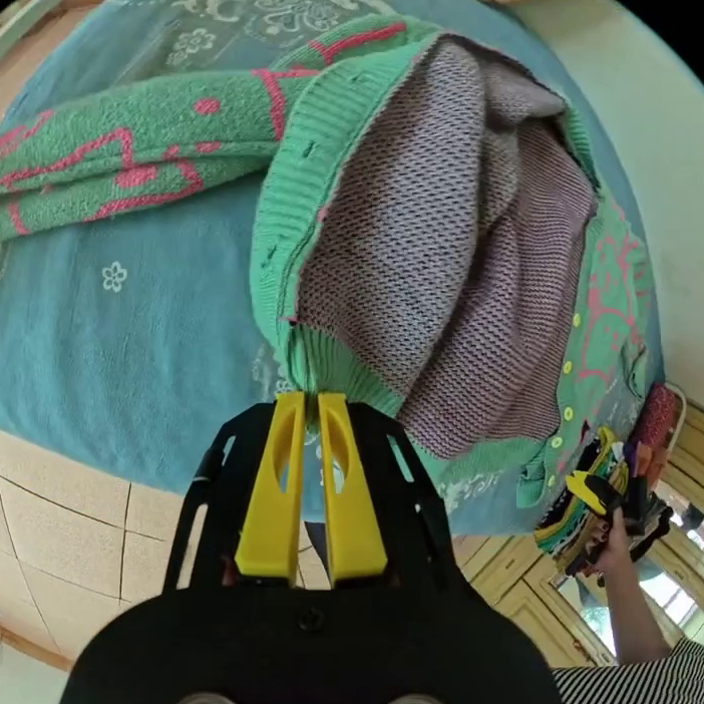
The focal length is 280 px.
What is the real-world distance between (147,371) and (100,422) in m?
0.066

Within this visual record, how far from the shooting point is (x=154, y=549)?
0.674 m

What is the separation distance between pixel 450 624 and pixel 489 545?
2.248m

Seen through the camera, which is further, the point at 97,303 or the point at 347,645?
the point at 97,303

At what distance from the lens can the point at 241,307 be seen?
0.201 metres

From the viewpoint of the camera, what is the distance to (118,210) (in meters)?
0.136

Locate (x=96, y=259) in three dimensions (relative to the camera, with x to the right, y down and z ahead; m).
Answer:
(-0.181, -0.079, 0.150)

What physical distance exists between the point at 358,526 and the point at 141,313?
0.203 meters

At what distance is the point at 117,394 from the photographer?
17.2 cm

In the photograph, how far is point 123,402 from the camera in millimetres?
175

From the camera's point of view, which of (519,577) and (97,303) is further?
(519,577)

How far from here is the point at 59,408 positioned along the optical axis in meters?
0.149

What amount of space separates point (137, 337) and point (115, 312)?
0.087ft

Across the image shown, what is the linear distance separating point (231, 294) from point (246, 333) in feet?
0.104

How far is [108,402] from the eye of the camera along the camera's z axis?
16.9 cm

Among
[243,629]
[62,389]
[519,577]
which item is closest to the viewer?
[243,629]

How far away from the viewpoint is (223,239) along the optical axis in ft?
0.608

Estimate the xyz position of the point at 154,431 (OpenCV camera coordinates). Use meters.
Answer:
(-0.161, 0.060, 0.189)

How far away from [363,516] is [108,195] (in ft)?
0.728

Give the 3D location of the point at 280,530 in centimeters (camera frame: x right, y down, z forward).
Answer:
(-1.7, 4.5, 6.1)

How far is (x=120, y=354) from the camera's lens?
16.9 centimetres

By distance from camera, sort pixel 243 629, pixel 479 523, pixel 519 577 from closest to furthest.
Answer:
1. pixel 243 629
2. pixel 479 523
3. pixel 519 577

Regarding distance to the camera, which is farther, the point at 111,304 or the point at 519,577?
the point at 519,577
